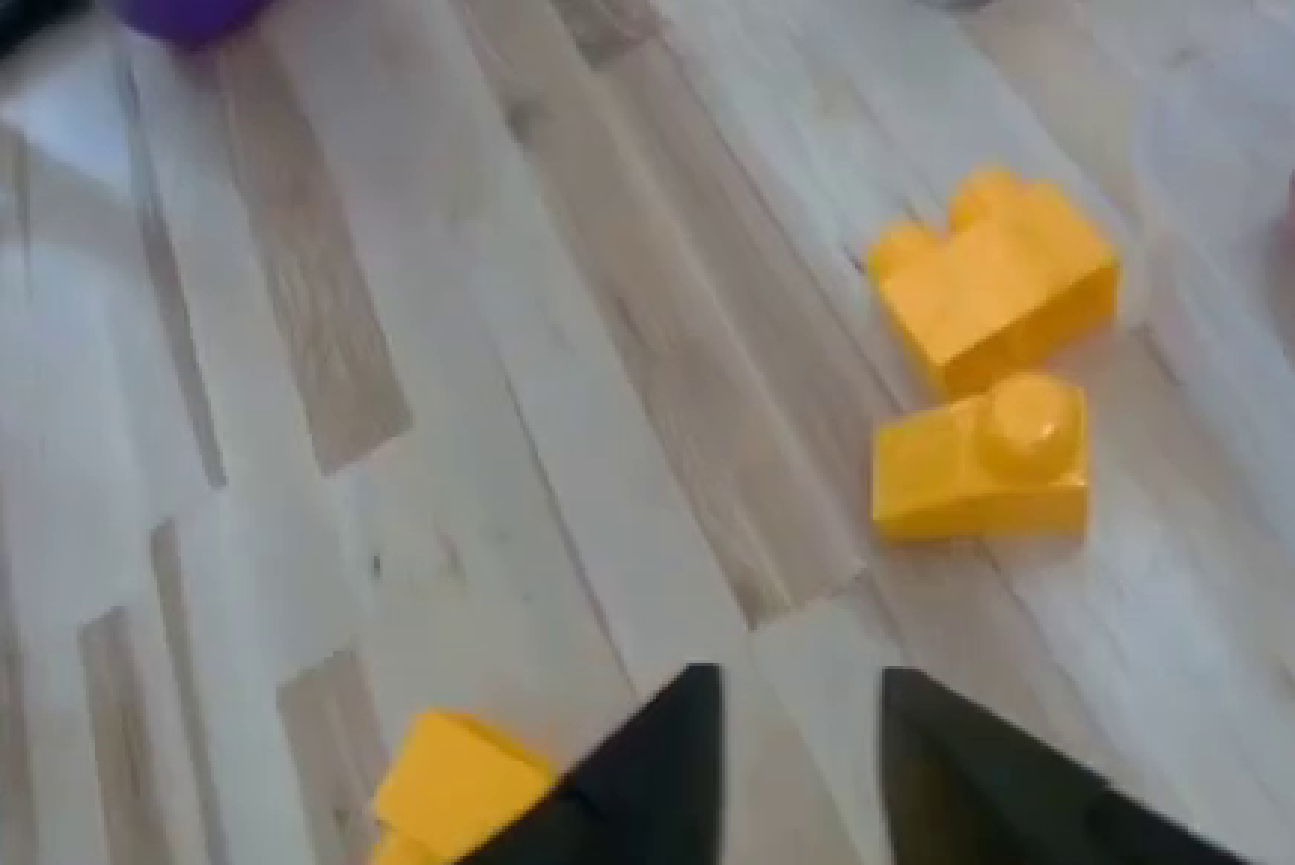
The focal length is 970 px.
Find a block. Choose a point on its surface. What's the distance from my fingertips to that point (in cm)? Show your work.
Where the fingertips would meet: at (810, 706), depth ≈ 10.9 cm
Block: at (993, 286), depth ≈ 29.8 cm
Ahead = object depth − fingertip depth = 29.8 − 10.9 = 18.9 cm
Right of the fingertips ≈ 7.5 cm
Down from the fingertips ≈ -9.7 cm
Distance = √(ahead² + right² + down²) = √(18.9² + 7.5² + (-9.7)²) = 22.5 cm
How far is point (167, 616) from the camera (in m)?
0.40
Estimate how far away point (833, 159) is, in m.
0.37
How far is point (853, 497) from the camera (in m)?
0.33
